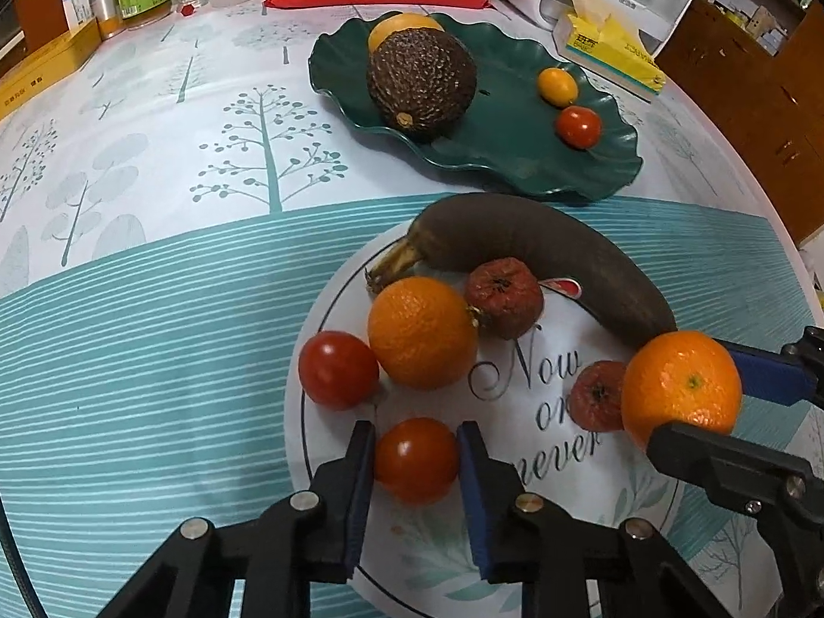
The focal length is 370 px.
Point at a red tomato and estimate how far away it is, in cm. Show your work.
Location: (338, 368)
Edge pixels: (298, 370), (378, 370)
Size in pixels = 378 - 298 = 80 px
Actual size: about 2.6 cm
Distance = focal length * actual size / size in pixels = 370 * 2.6 / 80 = 12.0 cm
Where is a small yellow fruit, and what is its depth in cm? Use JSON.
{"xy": [556, 86], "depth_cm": 21.5}
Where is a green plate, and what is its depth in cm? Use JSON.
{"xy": [506, 137], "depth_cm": 20.0}
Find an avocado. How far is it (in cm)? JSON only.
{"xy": [420, 75], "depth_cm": 14.4}
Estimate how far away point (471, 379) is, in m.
0.144
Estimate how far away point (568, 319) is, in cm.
16.4
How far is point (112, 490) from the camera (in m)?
0.101
